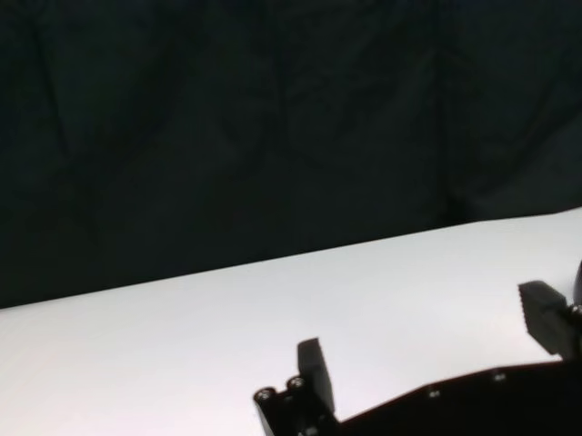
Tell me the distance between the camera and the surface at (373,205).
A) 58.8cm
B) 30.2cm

A)

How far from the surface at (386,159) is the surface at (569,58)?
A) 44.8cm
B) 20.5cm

B)

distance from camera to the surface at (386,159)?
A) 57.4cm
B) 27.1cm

A)

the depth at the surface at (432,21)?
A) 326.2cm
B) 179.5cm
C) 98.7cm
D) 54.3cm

D)

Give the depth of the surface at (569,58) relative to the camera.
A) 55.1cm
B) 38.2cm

A)

